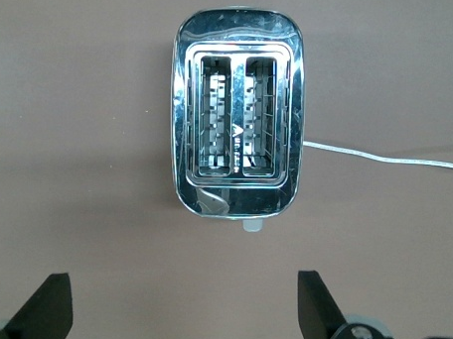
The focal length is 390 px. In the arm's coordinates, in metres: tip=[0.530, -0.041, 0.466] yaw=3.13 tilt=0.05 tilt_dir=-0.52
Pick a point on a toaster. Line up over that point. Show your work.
Toaster: pixel (238, 132)
Going straight down, the gripper lands at: (209, 164)
Gap right in the picture ≈ 0.035 m
Gap up in the picture ≈ 0.040 m
Picture right, in the arm's axes = (cos(yaw), sin(yaw)) = (cos(3.13), sin(3.13)) = (-1.000, 0.012)
Picture up, in the arm's axes = (-sin(yaw), cos(yaw)) = (-0.012, -1.000)
Move = gap right × picture right + gap up × picture up = 0.035 × (-1.000, 0.012) + 0.040 × (-0.012, -1.000) = (-0.035, -0.040) m
Target = tip + move = (0.530, -0.041) + (-0.035, -0.040) = (0.495, -0.081) m
Distance to move = √((-0.035)² + (-0.040)²) = 0.053 m
Lined up already (within 0.02 m)? 0.053 ≥ 0.02, so no
